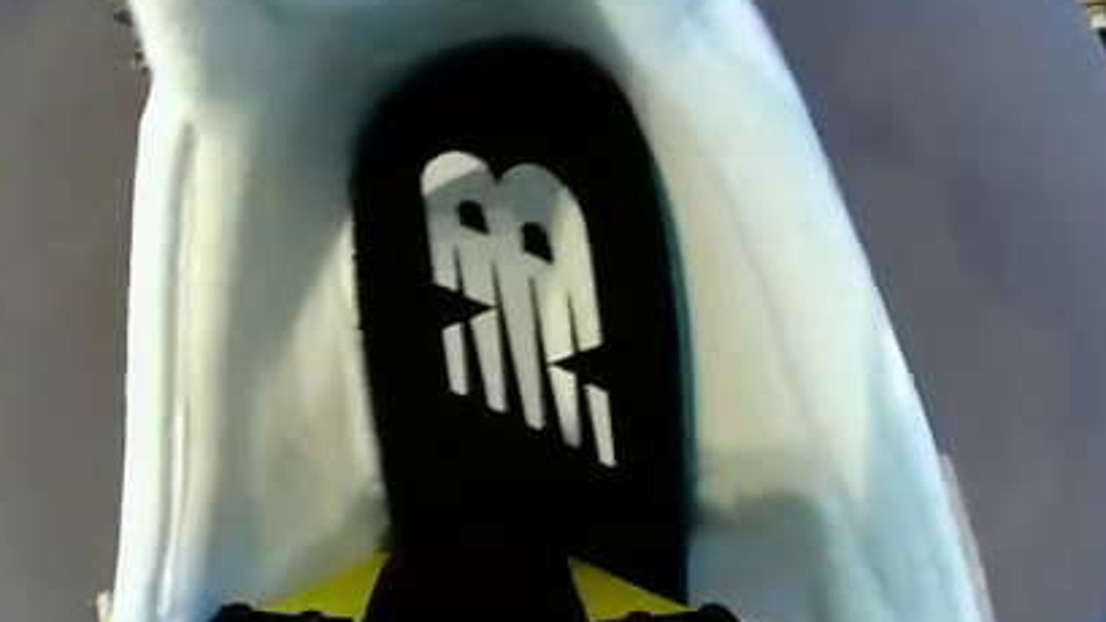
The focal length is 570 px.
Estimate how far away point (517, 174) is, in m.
0.100
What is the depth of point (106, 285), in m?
0.152
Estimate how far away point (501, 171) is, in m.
0.100
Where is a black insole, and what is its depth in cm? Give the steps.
Pixel: (520, 350)
Edges: (386, 484), (684, 456)
Size in the image = √((684 - 386)² + (484 - 456)²) = 299 px
Real size ≈ 5.6 cm
Depth = focal length × real size / size in the image = 570 × 5.6 / 299 = 10.7 cm
